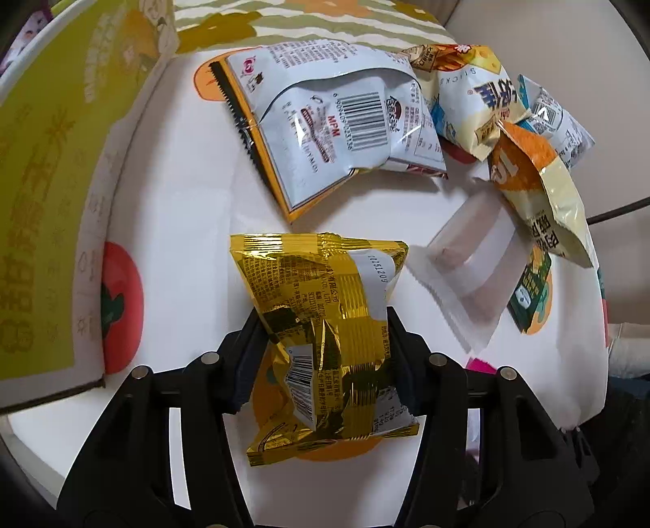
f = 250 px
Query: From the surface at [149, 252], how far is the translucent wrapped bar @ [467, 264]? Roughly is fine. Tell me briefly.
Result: Close to 18 cm.
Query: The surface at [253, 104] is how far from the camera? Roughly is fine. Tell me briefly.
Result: Maybe 10 cm.
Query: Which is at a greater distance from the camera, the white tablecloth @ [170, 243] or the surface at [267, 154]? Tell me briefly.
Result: Looks like the white tablecloth @ [170, 243].
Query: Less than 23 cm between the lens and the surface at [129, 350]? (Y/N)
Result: Y.
